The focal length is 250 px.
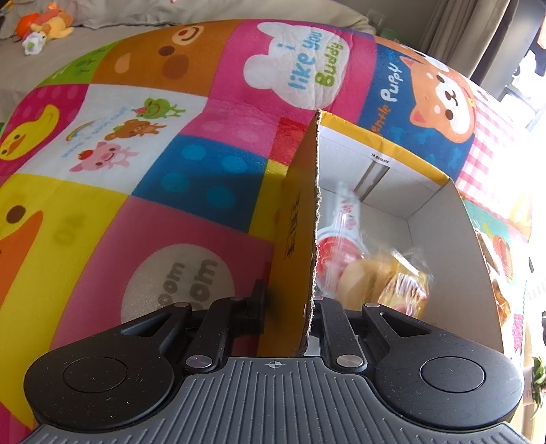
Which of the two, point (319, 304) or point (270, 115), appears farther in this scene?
point (270, 115)

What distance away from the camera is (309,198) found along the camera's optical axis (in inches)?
4.81

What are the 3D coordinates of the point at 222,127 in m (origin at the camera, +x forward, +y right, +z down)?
(0.265, -0.056, -0.109)

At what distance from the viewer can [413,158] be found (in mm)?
192

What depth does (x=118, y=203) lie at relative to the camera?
173mm

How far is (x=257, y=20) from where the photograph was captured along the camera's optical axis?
28.8 cm

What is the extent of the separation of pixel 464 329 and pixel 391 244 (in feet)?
0.343

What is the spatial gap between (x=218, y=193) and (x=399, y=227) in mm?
175

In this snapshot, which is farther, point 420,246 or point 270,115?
point 270,115

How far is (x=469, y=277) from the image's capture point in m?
0.151

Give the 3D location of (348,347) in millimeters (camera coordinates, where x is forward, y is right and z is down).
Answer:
(66, 22, 35)

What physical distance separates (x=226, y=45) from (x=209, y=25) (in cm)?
6.3

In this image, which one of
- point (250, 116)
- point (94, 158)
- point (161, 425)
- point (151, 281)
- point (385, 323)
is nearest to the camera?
point (161, 425)

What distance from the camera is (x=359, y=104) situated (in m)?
0.297

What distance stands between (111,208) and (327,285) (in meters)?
0.168

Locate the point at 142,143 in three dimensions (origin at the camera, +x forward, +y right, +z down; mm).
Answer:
(225, -132, -83)

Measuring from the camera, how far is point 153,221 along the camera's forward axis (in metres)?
0.174

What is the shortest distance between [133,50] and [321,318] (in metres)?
0.403

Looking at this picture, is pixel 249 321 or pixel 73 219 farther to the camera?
pixel 73 219

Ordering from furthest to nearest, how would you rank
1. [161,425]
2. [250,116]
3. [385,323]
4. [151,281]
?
1. [250,116]
2. [151,281]
3. [385,323]
4. [161,425]

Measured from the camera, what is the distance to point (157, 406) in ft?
0.138

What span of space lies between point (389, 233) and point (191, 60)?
12.34 inches

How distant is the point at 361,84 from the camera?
28.6cm
